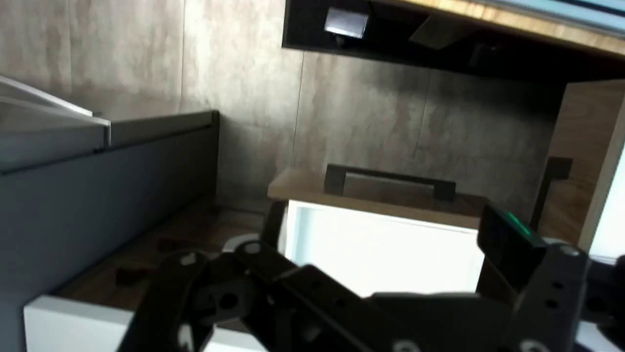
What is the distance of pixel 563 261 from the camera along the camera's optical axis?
110 mm

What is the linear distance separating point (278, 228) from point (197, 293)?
1.58 inches

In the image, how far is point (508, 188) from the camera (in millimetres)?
1312

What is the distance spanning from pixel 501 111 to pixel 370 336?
137.7 cm

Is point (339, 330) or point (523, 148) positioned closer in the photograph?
point (339, 330)

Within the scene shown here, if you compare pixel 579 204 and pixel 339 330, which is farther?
pixel 579 204

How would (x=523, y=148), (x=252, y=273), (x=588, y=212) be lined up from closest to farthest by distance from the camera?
(x=252, y=273)
(x=588, y=212)
(x=523, y=148)

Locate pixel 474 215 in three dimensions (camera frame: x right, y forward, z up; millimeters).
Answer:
(261, 585, -62)

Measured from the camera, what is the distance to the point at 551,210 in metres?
0.596

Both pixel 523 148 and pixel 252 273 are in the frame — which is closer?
pixel 252 273

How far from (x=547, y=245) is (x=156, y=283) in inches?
4.93

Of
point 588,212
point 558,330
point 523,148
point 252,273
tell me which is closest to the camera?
point 558,330

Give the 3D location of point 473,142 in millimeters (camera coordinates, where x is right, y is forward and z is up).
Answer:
(574, 1291, 128)

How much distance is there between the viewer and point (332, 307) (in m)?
0.083

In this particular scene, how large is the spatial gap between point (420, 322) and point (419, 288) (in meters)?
0.621

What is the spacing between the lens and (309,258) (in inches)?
26.59

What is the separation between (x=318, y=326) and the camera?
0.267 ft

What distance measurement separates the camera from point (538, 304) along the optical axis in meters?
0.084

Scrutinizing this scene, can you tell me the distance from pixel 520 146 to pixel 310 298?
1.409 m

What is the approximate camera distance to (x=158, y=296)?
0.092m

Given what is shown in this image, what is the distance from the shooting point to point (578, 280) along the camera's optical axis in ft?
0.308

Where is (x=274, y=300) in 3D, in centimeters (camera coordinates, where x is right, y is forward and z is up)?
(-1.1, 9.6, -3.3)
